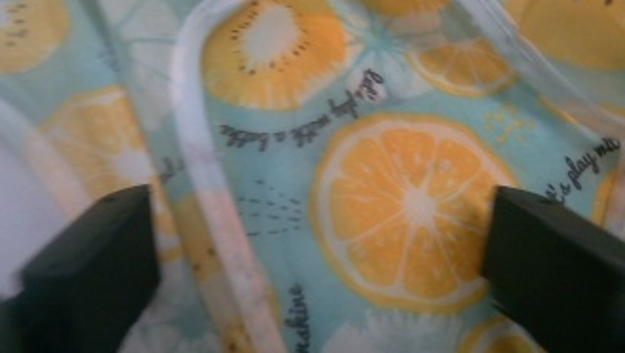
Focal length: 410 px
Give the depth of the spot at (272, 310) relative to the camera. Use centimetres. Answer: 9.5 cm
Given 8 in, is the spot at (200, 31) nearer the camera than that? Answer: Yes
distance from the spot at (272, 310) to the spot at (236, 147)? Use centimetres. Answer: 4.2 cm
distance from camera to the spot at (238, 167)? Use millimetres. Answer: 105 mm
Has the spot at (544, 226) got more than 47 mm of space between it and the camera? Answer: Yes
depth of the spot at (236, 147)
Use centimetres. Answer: 10.7 cm
